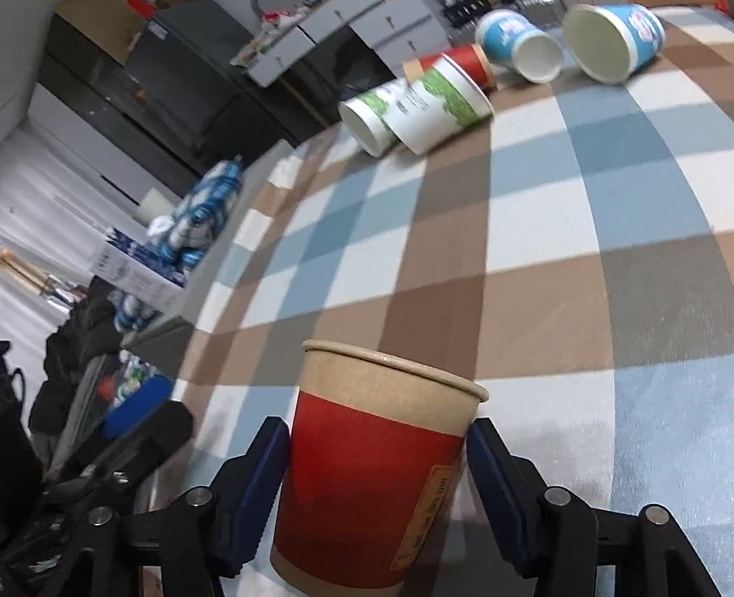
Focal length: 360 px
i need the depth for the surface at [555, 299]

150 mm

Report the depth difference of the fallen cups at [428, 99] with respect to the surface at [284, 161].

-277 mm

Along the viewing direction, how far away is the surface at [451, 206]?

239 mm

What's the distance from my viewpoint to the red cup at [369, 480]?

94 mm

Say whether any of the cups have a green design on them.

Yes, there are white cups with a green design.

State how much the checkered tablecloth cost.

Can't tell from the photo

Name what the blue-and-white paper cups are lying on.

A checkered tablecloth

